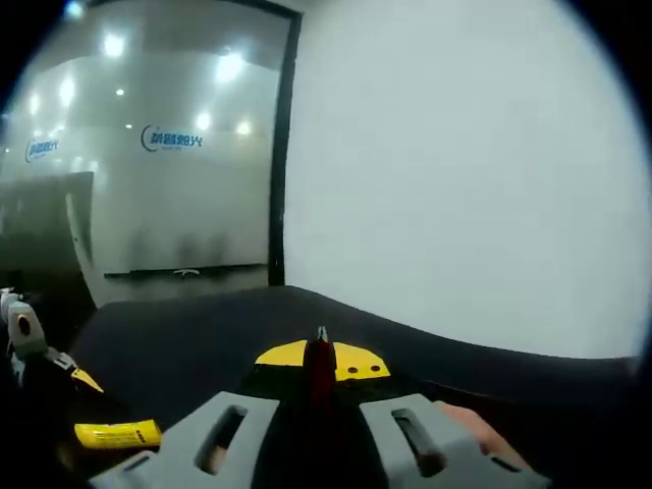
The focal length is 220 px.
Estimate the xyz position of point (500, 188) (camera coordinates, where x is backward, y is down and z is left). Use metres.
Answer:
(-0.278, -0.097, -0.316)

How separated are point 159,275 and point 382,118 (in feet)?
2.742

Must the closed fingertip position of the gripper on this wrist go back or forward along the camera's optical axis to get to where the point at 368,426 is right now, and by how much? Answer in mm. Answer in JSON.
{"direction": "back", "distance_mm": 85}

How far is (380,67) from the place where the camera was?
17.34 inches

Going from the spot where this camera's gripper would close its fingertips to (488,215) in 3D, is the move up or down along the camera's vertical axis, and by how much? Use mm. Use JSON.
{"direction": "up", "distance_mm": 106}

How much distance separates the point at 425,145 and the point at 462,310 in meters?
0.348

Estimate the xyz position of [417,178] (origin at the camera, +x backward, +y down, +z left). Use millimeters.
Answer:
(-413, -138, -199)

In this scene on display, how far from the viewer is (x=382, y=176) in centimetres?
48.2

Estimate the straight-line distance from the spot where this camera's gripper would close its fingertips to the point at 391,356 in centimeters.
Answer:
25.9

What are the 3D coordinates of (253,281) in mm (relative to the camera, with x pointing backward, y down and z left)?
(-807, 150, 276)

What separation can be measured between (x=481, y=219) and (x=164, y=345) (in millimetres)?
626

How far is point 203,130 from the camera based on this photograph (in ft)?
2.032

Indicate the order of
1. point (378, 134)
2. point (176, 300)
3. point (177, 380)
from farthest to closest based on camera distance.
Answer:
point (176, 300), point (378, 134), point (177, 380)

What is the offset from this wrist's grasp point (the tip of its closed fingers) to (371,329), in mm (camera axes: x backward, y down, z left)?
(-303, 130, -92)

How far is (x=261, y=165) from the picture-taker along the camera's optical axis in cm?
78.5

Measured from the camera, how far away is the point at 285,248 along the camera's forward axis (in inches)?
32.37

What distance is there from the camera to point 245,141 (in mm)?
729

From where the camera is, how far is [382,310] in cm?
49.9

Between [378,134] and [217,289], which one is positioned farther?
[217,289]

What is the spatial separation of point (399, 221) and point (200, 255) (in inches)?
25.43

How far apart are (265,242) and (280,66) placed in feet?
2.822

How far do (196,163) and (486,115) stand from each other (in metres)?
0.842

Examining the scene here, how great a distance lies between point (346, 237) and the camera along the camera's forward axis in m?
0.582

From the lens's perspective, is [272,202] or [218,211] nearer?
[218,211]

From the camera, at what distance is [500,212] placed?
11.14 inches

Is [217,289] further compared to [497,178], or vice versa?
[217,289]

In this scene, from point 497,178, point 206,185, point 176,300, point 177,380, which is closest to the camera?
point 177,380
